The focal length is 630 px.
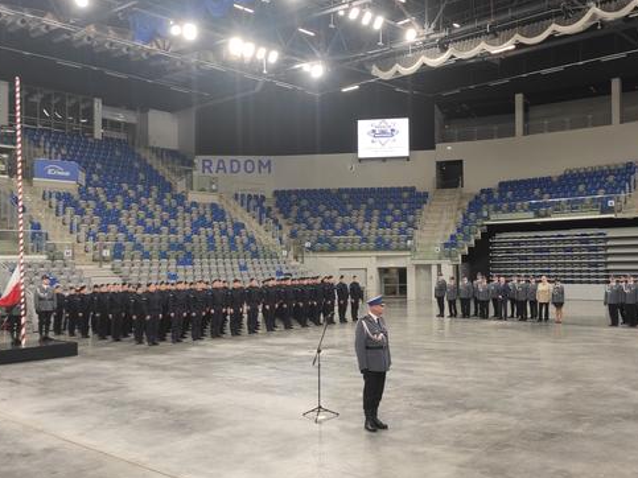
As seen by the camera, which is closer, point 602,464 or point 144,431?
point 602,464

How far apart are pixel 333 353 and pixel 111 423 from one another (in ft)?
20.0

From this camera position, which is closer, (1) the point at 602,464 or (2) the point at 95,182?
(1) the point at 602,464

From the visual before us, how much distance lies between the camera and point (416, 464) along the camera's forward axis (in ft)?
18.6

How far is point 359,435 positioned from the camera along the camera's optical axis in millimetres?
6653

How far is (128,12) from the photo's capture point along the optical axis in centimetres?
1921

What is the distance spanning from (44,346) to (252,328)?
5.56m

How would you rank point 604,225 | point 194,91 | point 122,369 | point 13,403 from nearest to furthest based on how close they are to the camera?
point 13,403, point 122,369, point 604,225, point 194,91

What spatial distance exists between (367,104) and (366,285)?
1013 centimetres

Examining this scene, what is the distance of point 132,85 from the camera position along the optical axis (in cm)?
3229

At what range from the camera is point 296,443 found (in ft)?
21.1

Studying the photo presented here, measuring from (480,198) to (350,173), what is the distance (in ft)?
24.7

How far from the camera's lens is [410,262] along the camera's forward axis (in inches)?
1180

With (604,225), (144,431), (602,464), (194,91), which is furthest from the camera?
(194,91)

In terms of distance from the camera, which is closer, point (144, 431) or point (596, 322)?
point (144, 431)

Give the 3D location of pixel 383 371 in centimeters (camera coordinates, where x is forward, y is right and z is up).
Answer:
(677, 71, -144)

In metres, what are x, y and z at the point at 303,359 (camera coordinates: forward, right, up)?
(12.07, -0.30, -2.32)

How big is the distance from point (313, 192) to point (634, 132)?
1627 cm

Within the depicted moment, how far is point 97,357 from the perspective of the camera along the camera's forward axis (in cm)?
1313

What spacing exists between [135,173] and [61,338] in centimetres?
1470

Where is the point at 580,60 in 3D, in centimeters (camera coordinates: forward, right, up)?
(2683, 1144, 783)

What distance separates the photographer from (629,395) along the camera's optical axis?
319 inches

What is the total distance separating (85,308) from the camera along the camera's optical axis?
663 inches
